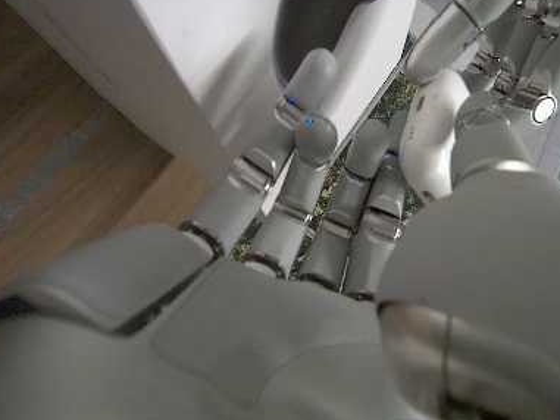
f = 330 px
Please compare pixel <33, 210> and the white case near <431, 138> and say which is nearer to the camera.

The white case near <431, 138> is closest.

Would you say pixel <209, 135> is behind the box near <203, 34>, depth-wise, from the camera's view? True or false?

true

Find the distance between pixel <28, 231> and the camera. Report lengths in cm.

That's 37.3 cm.

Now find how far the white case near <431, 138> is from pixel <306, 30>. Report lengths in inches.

Around 3.8 in.

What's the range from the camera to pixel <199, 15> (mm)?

Maybe 118 mm.

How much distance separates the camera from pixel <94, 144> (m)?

Estimated at 0.376 m.

